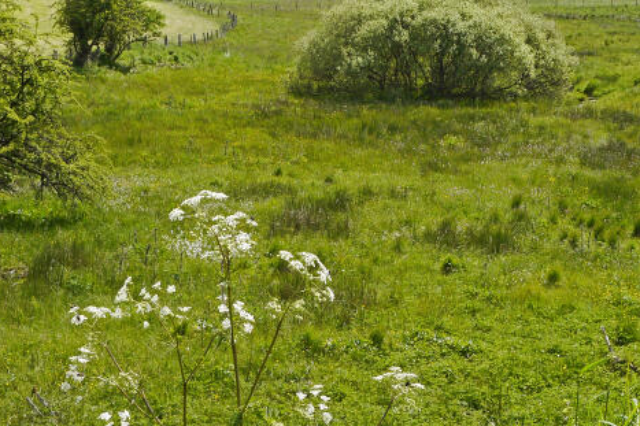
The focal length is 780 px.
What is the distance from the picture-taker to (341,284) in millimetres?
14884

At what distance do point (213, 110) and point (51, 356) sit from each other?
19.9 m

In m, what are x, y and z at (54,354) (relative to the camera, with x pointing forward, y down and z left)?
(11.85, 2.20, 4.15)

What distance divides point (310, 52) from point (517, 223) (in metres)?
20.5

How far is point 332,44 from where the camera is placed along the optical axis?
118ft

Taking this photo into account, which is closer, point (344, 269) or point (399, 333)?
point (399, 333)

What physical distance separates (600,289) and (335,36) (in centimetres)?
2390

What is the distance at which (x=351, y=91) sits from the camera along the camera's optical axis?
35433 millimetres

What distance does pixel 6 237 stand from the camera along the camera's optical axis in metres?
16.9

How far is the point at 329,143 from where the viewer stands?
85.5ft

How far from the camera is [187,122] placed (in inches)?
1129

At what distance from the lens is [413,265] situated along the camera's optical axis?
16.0m

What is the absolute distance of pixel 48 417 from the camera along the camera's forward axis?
10.2 meters

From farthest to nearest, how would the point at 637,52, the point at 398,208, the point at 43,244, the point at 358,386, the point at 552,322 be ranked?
the point at 637,52 > the point at 398,208 > the point at 43,244 > the point at 552,322 > the point at 358,386

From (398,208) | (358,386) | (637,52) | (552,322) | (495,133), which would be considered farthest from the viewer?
(637,52)

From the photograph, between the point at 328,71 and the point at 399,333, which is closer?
the point at 399,333

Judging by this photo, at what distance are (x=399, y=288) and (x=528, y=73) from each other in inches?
881

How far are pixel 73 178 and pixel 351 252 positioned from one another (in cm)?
729

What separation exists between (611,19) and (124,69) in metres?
51.0

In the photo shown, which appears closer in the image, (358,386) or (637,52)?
(358,386)

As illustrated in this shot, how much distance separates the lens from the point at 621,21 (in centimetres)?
7311

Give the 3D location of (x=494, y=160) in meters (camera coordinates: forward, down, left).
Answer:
(24.34, -1.58, -5.35)

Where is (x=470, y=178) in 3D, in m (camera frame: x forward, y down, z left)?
(22.33, -0.95, -4.26)
